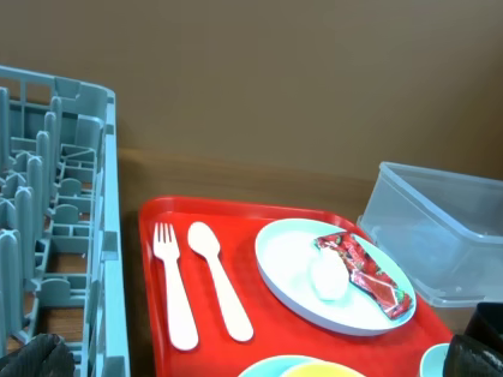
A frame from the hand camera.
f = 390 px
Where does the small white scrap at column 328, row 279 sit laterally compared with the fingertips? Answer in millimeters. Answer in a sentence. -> Lining my fingers up with the small white scrap at column 328, row 279 takes a sideways move of 73 mm to the right.
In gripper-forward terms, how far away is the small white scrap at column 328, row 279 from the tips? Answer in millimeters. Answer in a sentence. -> Depth-wise, along the approach, the small white scrap at column 328, row 279 lies in front of the fingers by 269 mm.
